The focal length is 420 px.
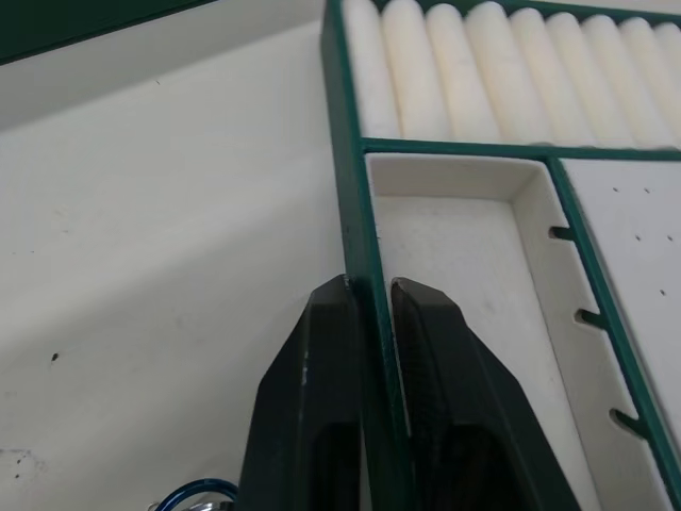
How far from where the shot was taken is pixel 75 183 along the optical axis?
0.360 feet

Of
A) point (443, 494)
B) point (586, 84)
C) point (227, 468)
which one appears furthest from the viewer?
point (586, 84)

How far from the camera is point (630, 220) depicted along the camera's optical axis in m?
0.105

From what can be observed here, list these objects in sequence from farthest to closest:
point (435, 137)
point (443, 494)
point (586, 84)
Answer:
point (586, 84) > point (435, 137) > point (443, 494)

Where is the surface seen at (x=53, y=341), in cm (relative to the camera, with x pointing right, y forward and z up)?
(-6.3, 9.2, -1.8)

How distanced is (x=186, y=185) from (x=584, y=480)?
4.81 inches

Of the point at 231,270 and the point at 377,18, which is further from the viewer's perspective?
the point at 377,18

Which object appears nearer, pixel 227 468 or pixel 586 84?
pixel 227 468

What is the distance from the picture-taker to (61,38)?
0.416 feet

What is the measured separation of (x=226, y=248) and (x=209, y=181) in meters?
0.021

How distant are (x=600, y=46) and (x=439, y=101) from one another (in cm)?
7.0

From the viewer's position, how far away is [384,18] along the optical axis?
129 millimetres

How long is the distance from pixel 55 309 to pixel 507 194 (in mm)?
121

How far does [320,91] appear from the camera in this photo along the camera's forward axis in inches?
5.32

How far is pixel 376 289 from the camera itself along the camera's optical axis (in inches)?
3.42

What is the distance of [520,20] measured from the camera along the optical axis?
0.137 m

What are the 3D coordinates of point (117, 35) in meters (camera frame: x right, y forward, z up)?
(-0.072, 0.134, 0.072)

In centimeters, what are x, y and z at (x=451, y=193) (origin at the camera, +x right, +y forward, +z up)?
(3.2, 11.9, 1.9)

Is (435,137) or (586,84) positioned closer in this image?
(435,137)

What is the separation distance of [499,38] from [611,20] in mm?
50

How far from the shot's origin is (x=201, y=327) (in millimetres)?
98

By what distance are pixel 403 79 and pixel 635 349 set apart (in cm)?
8.9

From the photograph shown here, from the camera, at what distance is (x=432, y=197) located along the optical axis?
12.0cm
